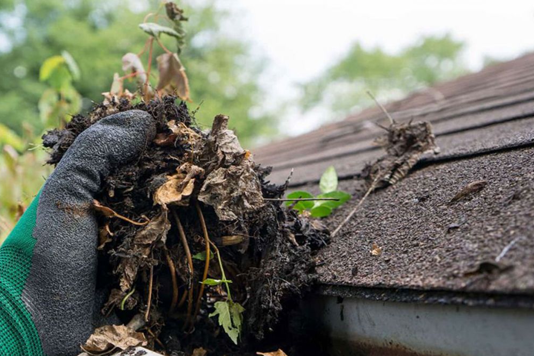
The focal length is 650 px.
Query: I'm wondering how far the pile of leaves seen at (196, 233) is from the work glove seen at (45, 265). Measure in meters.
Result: 0.088
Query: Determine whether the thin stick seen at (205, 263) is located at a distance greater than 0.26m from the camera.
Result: Yes.
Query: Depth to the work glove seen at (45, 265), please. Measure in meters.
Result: 0.368
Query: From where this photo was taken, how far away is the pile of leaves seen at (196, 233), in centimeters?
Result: 38.0
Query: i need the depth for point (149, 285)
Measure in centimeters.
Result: 37.4
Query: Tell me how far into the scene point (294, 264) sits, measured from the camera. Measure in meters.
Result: 0.369
